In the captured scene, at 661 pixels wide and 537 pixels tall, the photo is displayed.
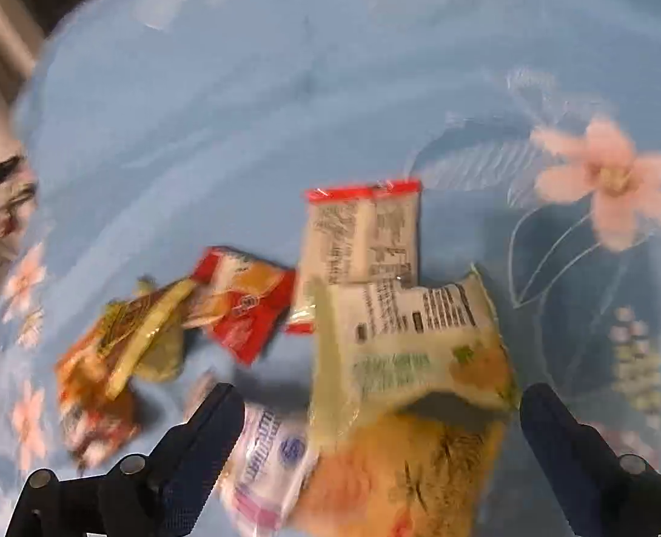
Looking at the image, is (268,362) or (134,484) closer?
(134,484)

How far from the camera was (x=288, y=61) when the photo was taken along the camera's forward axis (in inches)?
12.74

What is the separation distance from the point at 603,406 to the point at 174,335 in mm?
227

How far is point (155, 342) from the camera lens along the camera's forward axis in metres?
0.19

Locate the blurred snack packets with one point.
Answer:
[405,353]

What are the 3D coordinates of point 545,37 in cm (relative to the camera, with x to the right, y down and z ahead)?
(18.0, -21.0, 24.3)

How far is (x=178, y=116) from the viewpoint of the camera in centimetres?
36.3

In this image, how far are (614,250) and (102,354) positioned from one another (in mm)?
287

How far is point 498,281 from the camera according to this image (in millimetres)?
171

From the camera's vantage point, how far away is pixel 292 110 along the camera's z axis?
297mm

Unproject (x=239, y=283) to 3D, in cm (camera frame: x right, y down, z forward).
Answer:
(-5.3, 0.8, 21.0)

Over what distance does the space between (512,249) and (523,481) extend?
11.5cm

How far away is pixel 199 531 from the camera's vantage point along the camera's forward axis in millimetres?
160

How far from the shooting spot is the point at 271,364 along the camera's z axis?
0.636 feet

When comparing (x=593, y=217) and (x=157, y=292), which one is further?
(x=157, y=292)

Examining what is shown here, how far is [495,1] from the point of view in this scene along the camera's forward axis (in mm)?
254

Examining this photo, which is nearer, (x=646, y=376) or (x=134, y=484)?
(x=134, y=484)

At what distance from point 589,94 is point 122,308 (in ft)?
1.14
